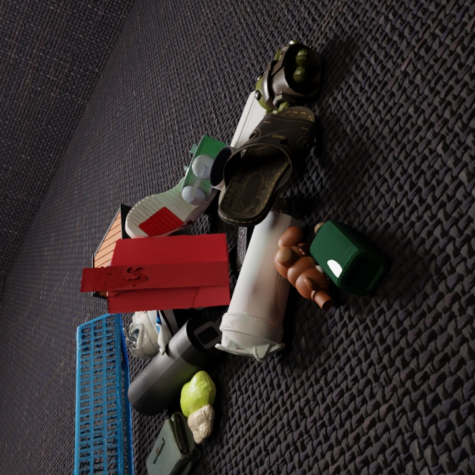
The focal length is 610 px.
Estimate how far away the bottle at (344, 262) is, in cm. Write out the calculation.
Opposite edges: (314, 228), (379, 283)
Real size across the line of sight ≈ 11.1 cm
Apparent size = sqrt((379 - 314)^2 + (283 - 228)^2) = 85 px
Depth = focal length * real size / apparent size = 610 * 11.1 / 85 = 79.7 cm
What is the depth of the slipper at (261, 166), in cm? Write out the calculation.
Opposite edges: (305, 107), (223, 221)
Real size across the line of sight ≈ 22.0 cm
Apparent size = sqrt((305 - 223)^2 + (221 - 107)^2) = 140 px
Depth = focal length * real size / apparent size = 610 * 22.0 / 140 = 95.9 cm
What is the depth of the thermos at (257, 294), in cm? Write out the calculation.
Opposite edges: (282, 213), (247, 355)
Real size across the line of sight ≈ 22.3 cm
Apparent size = sqrt((282 - 247)^2 + (355 - 213)^2) = 146 px
Depth = focal length * real size / apparent size = 610 * 22.3 / 146 = 93.2 cm
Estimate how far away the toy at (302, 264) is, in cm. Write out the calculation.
Opposite edges: (285, 231), (328, 309)
Real size across the line of sight ≈ 12.5 cm
Apparent size = sqrt((328 - 285)^2 + (309 - 231)^2) = 89 px
Depth = focal length * real size / apparent size = 610 * 12.5 / 89 = 85.7 cm
